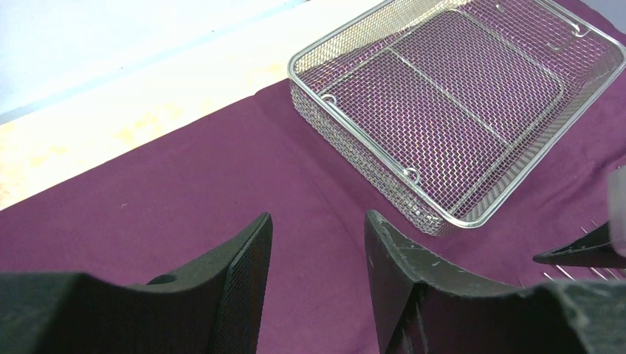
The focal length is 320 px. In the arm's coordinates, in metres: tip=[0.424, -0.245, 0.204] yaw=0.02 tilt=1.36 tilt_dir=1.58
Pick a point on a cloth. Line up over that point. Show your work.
Cloth: pixel (120, 224)
Spot straight below the gripper: (308, 284)
Gap right in the image: about -0.190 m
Gap up in the image: about 0.055 m
Image right, in the arm's axes = (cos(yaw), sin(yaw)) = (cos(0.02), sin(0.02)) = (1.000, 0.020)
Image up, in the arm's axes = (-sin(yaw), cos(yaw)) = (-0.020, 1.000)
Move = gap right * image right + gap up * image up = -0.190 * (1.000, 0.020) + 0.055 * (-0.020, 1.000) = (-0.191, 0.051) m
New position = tip + move = (0.424, -0.245) + (-0.191, 0.051) = (0.233, -0.194) m
Length of the move = sqrt((-0.191)^2 + 0.051^2) = 0.198 m
Already lined up (within 0.02 m)? 0.198 >= 0.02, so no
